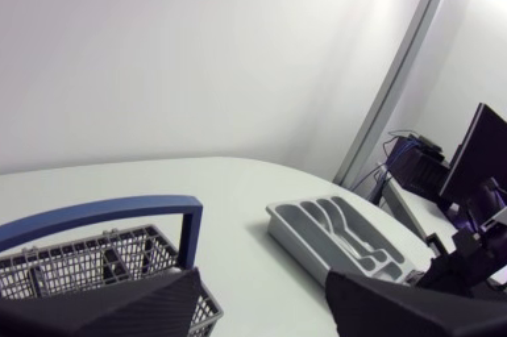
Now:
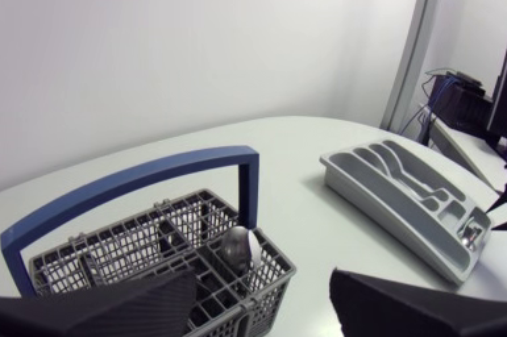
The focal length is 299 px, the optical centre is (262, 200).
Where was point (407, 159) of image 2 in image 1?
[352, 217]
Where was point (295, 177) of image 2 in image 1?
[240, 221]
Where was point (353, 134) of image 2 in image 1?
[304, 186]
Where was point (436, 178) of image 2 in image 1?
[378, 238]
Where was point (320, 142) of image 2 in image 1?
[270, 190]
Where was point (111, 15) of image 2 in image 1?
[97, 32]
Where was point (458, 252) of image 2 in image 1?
hidden
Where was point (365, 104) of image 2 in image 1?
[322, 157]
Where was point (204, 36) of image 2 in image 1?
[180, 70]
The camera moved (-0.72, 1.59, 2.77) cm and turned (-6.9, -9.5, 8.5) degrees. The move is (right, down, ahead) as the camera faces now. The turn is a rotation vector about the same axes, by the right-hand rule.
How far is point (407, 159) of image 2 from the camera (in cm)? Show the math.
Same point in image 1: (352, 217)
Lens distortion: too large to triangulate
Depth ~ 69.1 cm
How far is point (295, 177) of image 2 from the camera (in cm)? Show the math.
Same point in image 1: (240, 221)
Lens distortion: small
Corrected for the turn = (240, 221) rotated by (6.9, 9.5, -8.5) degrees = (290, 184)
Shift in y = 184 - 177 = 7 px, too small to triangulate
Depth ~ 61.1 cm
